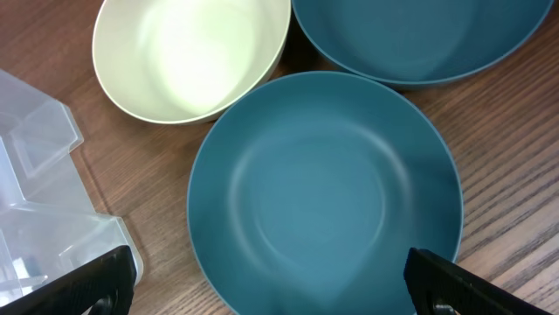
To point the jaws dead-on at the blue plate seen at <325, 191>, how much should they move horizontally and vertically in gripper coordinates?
right 1.7 inches / down 2.4 inches
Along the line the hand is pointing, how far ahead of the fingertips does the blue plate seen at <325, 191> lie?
5.7 inches
